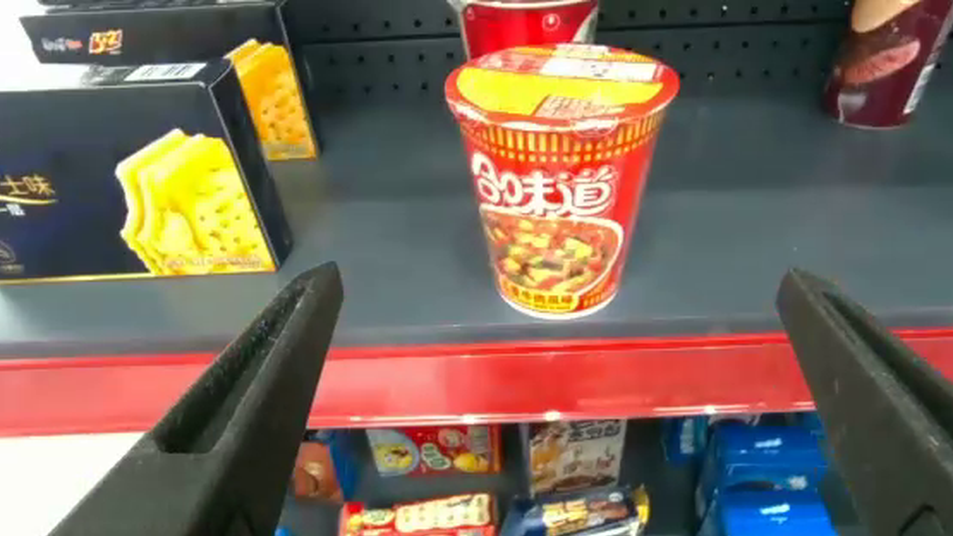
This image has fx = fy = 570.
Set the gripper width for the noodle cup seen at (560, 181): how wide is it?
A grasp on the noodle cup seen at (560, 181) requires a jaw opening of about 2.8 inches.
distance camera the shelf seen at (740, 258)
The z-distance from the camera to the shelf seen at (740, 258) is 11.2 inches.
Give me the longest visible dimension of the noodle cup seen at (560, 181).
End to end, the noodle cup seen at (560, 181) spans about 4.4 inches.
